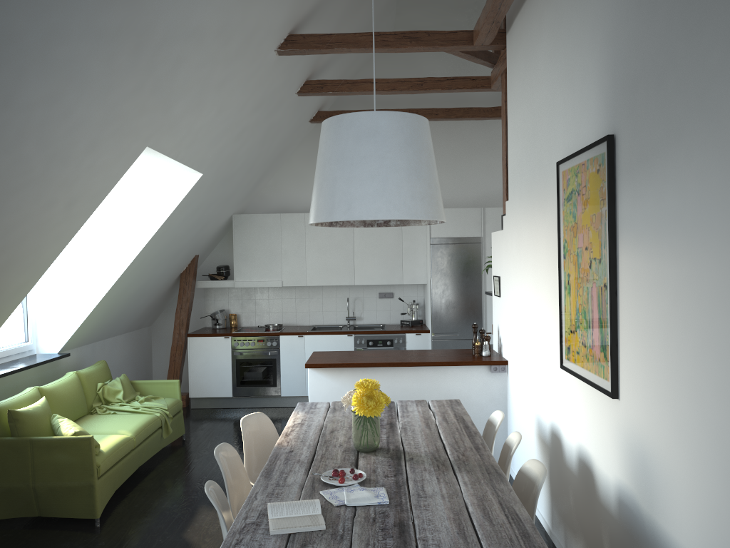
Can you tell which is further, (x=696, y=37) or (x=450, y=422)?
(x=450, y=422)

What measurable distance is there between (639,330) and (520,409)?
7.71ft

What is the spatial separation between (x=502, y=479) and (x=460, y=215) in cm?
500

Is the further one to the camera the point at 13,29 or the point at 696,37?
the point at 13,29

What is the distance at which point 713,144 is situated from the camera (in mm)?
2004

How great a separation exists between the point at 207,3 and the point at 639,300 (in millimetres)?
2899

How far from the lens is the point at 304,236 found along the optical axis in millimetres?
7838

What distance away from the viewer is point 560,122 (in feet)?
11.9

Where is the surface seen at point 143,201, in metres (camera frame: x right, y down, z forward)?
(-2.05, -0.67, 5.84)

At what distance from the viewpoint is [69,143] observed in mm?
3518

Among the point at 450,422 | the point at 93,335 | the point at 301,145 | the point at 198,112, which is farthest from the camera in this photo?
the point at 301,145

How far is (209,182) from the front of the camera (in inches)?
242

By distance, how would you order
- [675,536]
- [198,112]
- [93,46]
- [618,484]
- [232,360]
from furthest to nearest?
1. [232,360]
2. [198,112]
3. [93,46]
4. [618,484]
5. [675,536]

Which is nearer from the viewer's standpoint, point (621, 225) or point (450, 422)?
point (621, 225)

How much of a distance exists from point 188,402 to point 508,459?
5.33m

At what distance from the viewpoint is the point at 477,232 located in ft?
24.6

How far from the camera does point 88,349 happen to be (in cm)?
652

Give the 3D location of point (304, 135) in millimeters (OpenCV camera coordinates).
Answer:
(-778, -1790, 8161)

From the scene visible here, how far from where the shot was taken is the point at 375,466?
3021mm

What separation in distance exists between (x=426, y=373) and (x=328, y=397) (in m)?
0.85

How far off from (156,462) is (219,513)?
3.34 m

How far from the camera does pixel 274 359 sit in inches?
299

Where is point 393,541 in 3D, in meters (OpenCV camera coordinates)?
(0.10, 0.94, 2.21)
